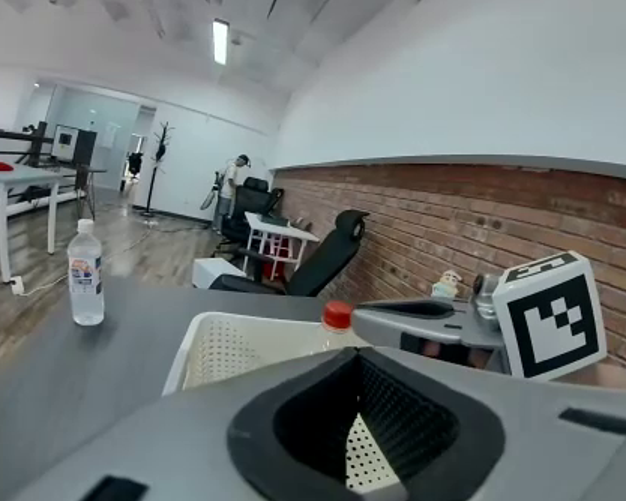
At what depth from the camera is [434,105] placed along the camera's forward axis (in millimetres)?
855

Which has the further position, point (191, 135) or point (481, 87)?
point (191, 135)

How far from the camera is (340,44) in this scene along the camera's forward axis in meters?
2.275

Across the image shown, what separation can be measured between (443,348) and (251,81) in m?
5.380

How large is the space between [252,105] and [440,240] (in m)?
4.730

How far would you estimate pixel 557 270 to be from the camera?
0.277ft

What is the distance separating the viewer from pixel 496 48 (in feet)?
1.785

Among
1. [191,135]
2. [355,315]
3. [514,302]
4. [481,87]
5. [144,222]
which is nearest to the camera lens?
[514,302]

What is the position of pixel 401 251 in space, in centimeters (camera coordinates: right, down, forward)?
(46.5, 0.7, 113.8)

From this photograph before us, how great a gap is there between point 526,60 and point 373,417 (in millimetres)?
1114

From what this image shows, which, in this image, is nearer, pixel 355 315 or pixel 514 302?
pixel 514 302

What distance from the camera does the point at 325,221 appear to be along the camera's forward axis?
6.684 ft

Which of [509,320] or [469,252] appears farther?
[469,252]

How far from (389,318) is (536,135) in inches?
31.36

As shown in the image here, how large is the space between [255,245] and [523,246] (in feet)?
8.112

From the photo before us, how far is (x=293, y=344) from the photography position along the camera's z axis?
0.364m

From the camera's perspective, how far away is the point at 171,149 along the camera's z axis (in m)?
3.961

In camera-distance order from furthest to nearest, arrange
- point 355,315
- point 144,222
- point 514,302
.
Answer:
1. point 144,222
2. point 355,315
3. point 514,302

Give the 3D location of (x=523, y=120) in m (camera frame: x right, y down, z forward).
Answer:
(0.679, -0.432, 0.486)

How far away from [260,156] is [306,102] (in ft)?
6.249

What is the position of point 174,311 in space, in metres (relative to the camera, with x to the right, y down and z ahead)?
(-0.342, 0.150, 0.528)

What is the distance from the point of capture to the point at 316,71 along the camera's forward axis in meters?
2.959

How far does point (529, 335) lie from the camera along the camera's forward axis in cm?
9.1
